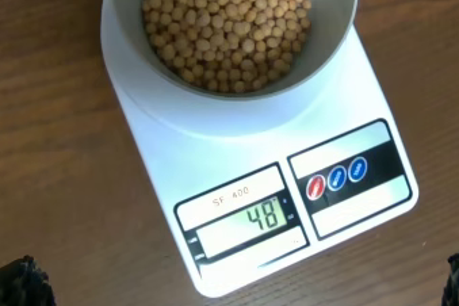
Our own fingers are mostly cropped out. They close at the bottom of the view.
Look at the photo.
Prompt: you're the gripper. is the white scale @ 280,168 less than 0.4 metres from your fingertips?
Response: Yes

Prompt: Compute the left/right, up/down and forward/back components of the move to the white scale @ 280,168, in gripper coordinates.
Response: Right 0.019 metres, down 0.062 metres, forward 0.159 metres

